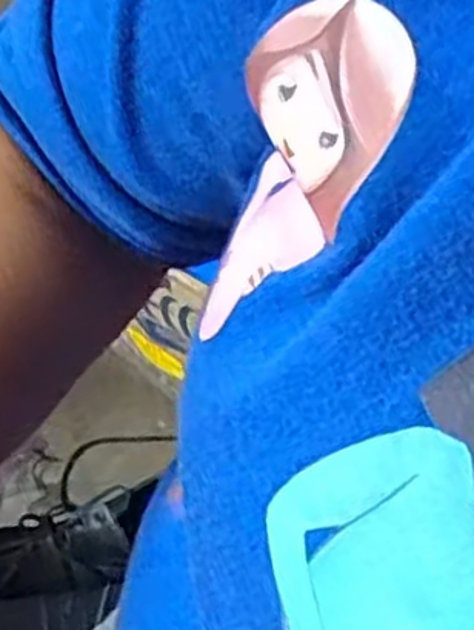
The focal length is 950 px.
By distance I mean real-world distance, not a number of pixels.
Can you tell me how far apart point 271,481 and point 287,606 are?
22 millimetres

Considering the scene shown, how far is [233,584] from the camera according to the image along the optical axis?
0.19m

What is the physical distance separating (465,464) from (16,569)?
69.4cm

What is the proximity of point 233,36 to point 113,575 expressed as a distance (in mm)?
669

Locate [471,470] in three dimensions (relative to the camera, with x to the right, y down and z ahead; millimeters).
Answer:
(37, 25, 155)

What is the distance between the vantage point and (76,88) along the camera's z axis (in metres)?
0.26

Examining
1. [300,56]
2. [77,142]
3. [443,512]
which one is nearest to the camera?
[443,512]

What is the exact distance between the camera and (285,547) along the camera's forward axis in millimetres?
171

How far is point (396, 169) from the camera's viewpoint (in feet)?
0.56

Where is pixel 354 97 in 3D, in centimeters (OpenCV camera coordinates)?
(2.1, -4.0, 17.8)

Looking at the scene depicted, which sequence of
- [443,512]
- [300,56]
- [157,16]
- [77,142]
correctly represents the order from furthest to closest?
[77,142], [157,16], [300,56], [443,512]

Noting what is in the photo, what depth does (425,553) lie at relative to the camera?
6.19 inches

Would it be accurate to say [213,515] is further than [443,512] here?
Yes

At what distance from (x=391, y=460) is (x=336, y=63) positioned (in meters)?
0.07

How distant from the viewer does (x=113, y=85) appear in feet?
0.80

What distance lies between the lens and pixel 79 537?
803 mm

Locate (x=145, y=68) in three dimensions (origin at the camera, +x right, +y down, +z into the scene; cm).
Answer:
(-2.3, -6.2, 23.5)

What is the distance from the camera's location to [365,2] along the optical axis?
0.18 m

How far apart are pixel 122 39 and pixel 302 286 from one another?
91 mm

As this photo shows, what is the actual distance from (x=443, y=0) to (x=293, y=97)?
32 mm

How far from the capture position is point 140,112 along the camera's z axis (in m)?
0.24

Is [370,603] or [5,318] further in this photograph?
[5,318]

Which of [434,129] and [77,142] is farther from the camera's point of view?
[77,142]
